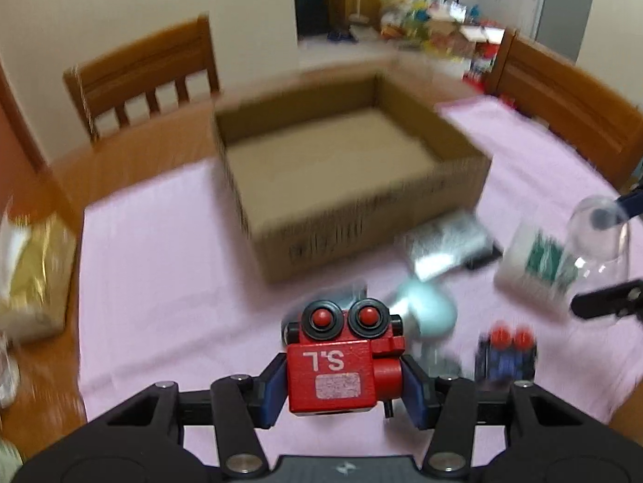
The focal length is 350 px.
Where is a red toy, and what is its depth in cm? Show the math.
Position in the image: (343, 356)
Edges: (287, 358), (402, 353)
Apparent span = √((402 - 287)² + (358 - 353)²) = 115 px
Physical span ≈ 4.9 cm
Distance = focal length · physical span / apparent span = 350 · 4.9 / 115 = 14.9 cm
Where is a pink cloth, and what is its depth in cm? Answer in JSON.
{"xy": [176, 301], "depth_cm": 31.2}
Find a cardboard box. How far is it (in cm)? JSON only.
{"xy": [335, 165], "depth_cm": 40.4}
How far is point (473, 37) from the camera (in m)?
2.457
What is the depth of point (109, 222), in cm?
37.7
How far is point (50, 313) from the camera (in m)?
0.269
